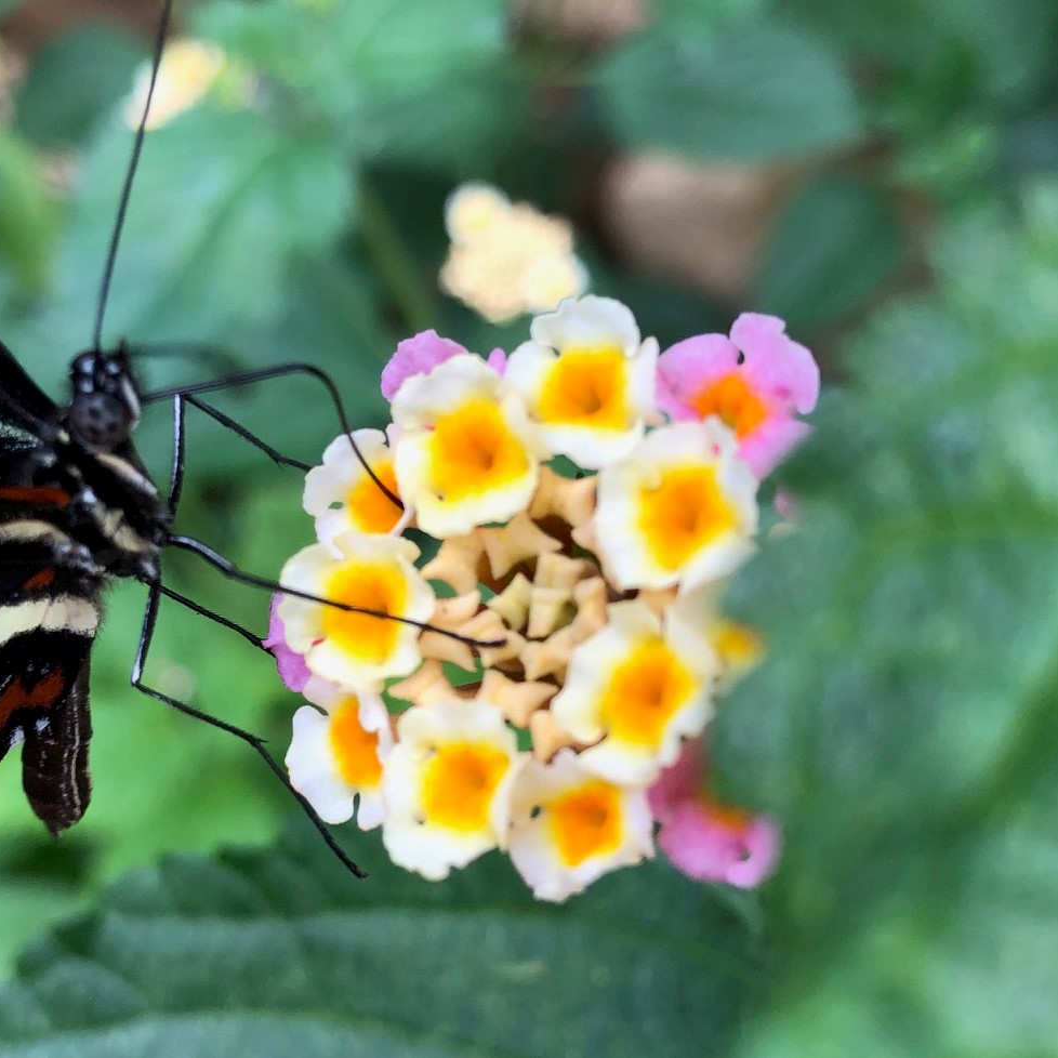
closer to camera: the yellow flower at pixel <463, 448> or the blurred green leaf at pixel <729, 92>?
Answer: The yellow flower
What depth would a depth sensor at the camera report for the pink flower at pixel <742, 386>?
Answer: Approximately 0.097 metres
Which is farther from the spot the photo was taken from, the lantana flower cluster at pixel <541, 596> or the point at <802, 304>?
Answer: The point at <802, 304>
